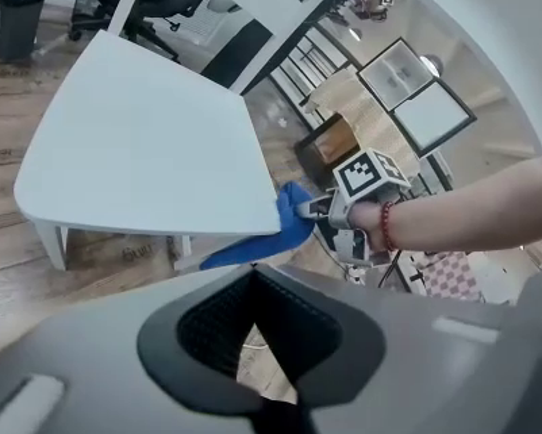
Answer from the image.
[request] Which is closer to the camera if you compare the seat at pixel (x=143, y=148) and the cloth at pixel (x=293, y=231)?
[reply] seat
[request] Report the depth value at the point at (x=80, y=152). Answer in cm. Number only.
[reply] 16.5
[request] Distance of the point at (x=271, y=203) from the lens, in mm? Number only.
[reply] 393
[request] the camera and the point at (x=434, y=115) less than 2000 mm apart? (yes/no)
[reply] Yes.
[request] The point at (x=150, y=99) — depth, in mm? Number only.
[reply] 264
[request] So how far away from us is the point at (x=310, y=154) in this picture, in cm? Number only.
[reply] 185.1
